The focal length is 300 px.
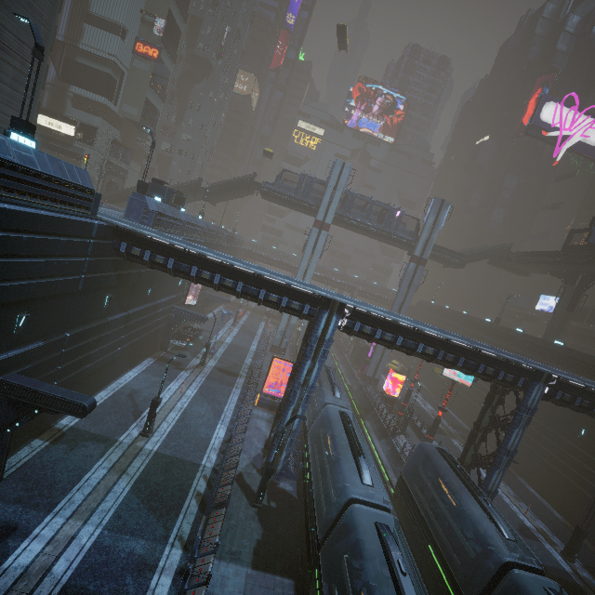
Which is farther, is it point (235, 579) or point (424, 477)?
point (424, 477)

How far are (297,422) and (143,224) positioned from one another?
1706cm

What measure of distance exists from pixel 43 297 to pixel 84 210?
4425mm

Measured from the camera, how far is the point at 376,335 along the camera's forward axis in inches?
685

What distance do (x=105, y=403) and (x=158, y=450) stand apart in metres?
5.58

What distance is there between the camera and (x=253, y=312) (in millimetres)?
61750

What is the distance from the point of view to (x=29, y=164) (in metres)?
10.9

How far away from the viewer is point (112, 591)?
1075 cm

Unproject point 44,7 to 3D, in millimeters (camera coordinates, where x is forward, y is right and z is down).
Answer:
(19703, -16778, -19180)

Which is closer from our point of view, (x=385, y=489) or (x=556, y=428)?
(x=385, y=489)

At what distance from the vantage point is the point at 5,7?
1761 centimetres

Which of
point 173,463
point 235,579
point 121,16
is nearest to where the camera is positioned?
point 235,579

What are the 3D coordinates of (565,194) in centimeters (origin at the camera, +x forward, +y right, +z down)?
(5547, 5001, -1915)

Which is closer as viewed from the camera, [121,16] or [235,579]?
[235,579]

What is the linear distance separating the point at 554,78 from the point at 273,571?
10371 centimetres

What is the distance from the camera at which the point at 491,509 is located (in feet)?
47.6

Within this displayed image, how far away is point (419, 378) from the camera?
2156 inches

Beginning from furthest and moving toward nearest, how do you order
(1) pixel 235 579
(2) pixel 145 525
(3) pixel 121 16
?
(3) pixel 121 16 > (2) pixel 145 525 > (1) pixel 235 579

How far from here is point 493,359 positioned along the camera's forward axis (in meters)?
17.7

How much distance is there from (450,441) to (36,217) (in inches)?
1564

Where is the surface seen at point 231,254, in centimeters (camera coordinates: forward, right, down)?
(5072, -1133, -737)

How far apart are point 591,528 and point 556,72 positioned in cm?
8801

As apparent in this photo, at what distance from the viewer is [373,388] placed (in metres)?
39.4
